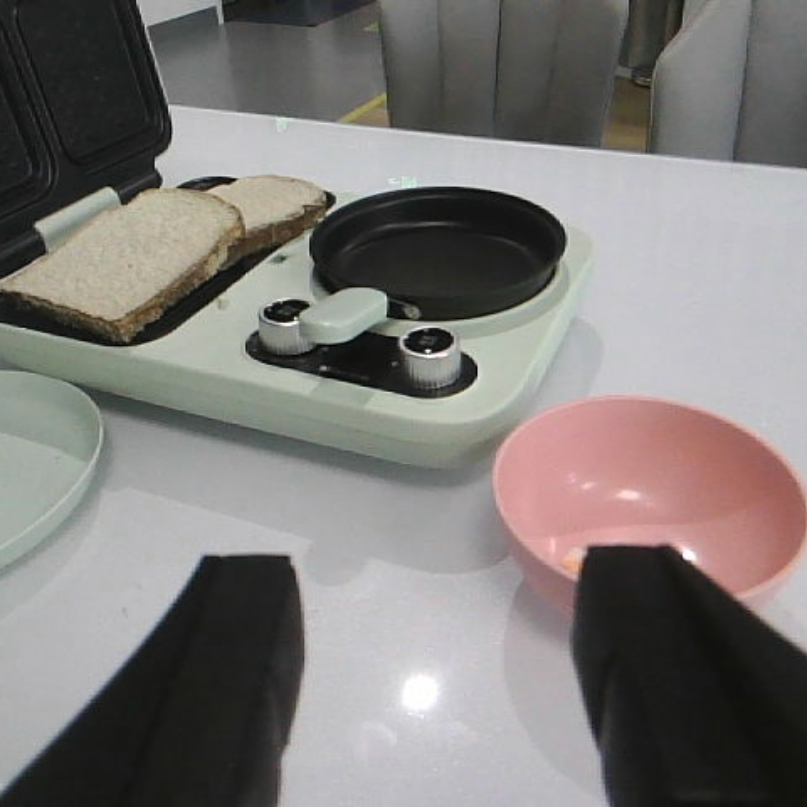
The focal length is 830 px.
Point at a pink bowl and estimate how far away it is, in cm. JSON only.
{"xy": [646, 471], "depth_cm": 40.9}
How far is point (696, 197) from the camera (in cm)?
77.3
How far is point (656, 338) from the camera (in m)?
0.569
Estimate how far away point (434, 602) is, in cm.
38.4
